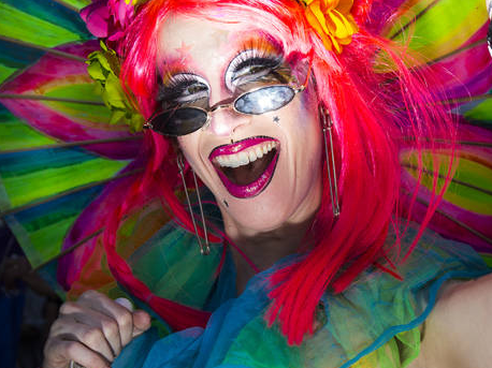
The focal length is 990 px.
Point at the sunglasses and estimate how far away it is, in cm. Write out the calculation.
Position in the image: (239, 103)
Edge pixels: (146, 128), (307, 82)
Size in the image = sqrt((307 - 146)^2 + (128 - 82)^2) = 167 px
Physical size: about 14.4 cm
Depth = focal length * physical size / size in the image = 990 * 14.4 / 167 = 85.4 cm
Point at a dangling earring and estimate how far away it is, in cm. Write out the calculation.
Position in the image: (330, 159)
Edge pixels: (322, 104), (337, 216)
Size in the image = sqrt((337 - 322)^2 + (216 - 104)^2) = 113 px
Physical size: about 10.0 cm
Depth = focal length * physical size / size in the image = 990 * 10.0 / 113 = 87.6 cm
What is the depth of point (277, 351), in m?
0.743
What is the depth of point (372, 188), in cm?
84.9
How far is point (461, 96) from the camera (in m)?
0.859
